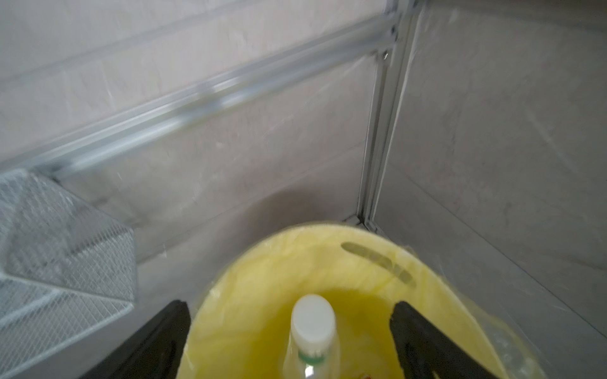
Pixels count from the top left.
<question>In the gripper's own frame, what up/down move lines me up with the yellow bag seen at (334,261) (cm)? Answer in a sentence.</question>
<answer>In the gripper's frame, the vertical correction needed to align with the yellow bag seen at (334,261) is 13.4 centimeters down.</answer>
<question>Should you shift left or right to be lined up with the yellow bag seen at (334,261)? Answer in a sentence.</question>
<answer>The yellow bag is positioned to the gripper's right.</answer>
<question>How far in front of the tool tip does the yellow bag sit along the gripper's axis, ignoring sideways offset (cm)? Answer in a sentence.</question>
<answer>The forward distance from the fingertips along the tool axis to the yellow bag is 16.6 centimeters.</answer>
